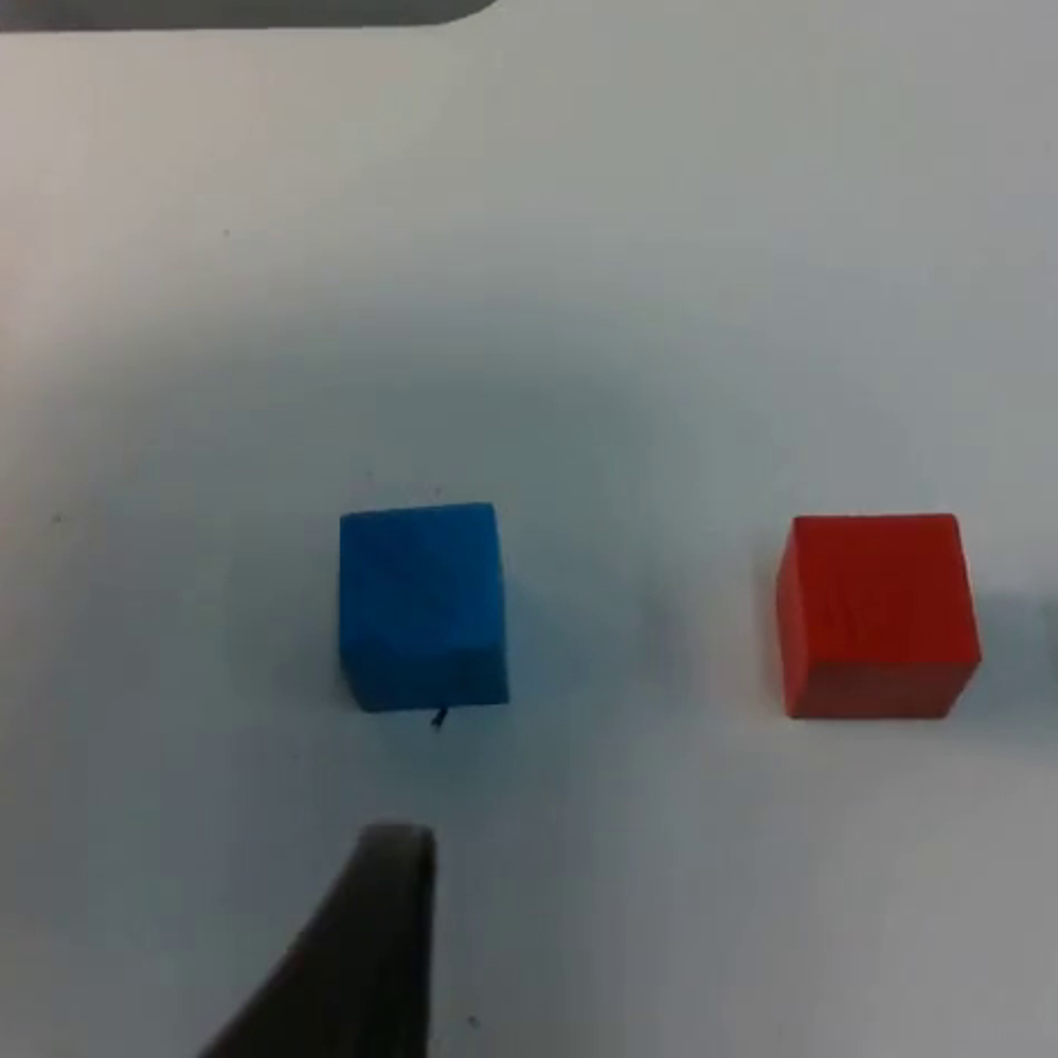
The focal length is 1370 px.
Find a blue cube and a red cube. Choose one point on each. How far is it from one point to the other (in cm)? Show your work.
Blue cube: at (422, 606), depth ≈ 40.4 cm
Red cube: at (879, 613), depth ≈ 39.1 cm
Offset in the image plane ≈ 13.1 cm
Depth offset = 40.4 - 39.1 = 1.3 cm
Total distance = √(offset in the image plane² + depth offset²) = √(13.1² + 1.3²) = 13.2 cm
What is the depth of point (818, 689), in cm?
40.5
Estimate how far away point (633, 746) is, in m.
0.429
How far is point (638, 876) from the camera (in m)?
0.411
